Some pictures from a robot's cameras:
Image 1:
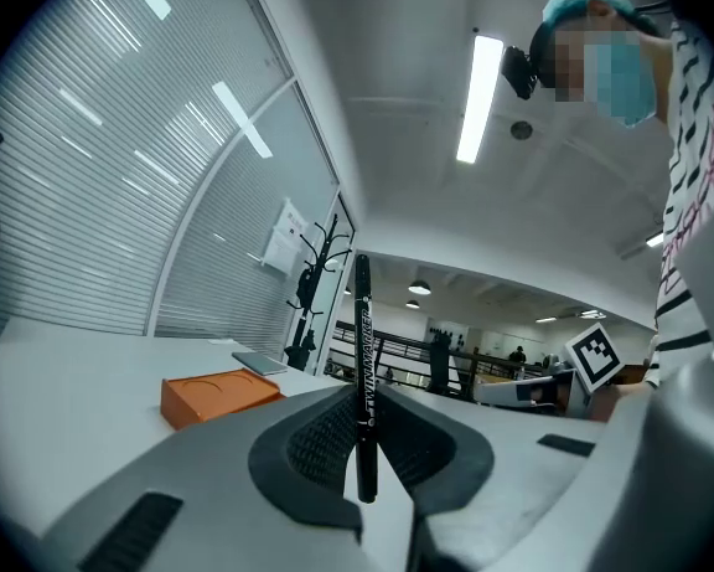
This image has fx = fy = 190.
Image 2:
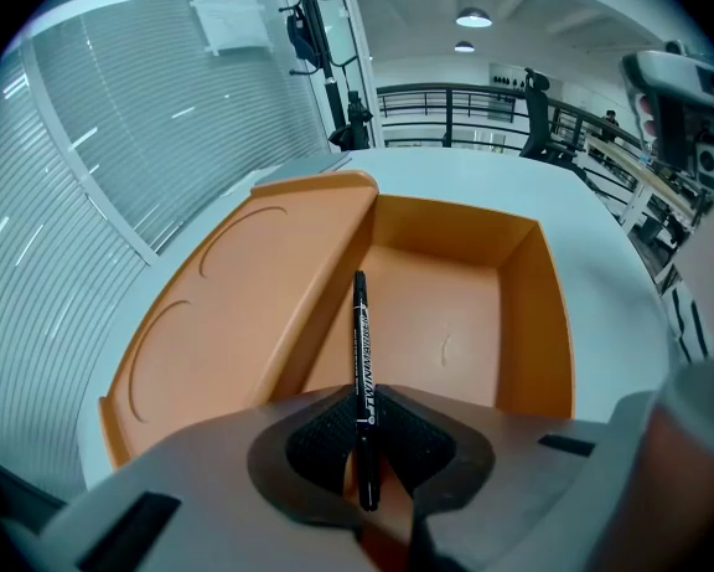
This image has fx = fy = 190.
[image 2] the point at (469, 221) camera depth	0.13 metres.
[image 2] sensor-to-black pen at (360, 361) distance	0.11 metres.
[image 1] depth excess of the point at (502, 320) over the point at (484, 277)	1.81 metres.
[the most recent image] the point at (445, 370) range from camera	0.11 metres.
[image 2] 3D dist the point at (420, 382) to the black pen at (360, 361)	0.04 metres.
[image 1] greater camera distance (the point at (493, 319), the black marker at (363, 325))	The point at (493, 319).
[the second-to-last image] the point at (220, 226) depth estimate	0.80 metres.
